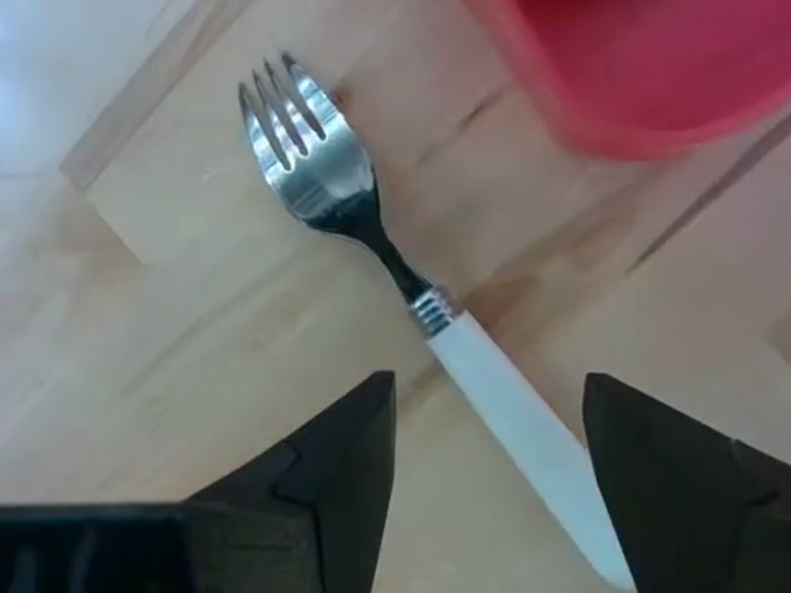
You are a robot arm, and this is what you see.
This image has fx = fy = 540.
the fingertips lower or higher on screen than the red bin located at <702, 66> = Lower
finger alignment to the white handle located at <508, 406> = Right: 0.006 m, down: 0.014 m
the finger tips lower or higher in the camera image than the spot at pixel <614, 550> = Higher
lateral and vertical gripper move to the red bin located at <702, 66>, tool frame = Right: 0.052 m, up: 0.065 m
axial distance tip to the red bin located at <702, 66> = 0.042 m
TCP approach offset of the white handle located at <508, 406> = 0.018 m
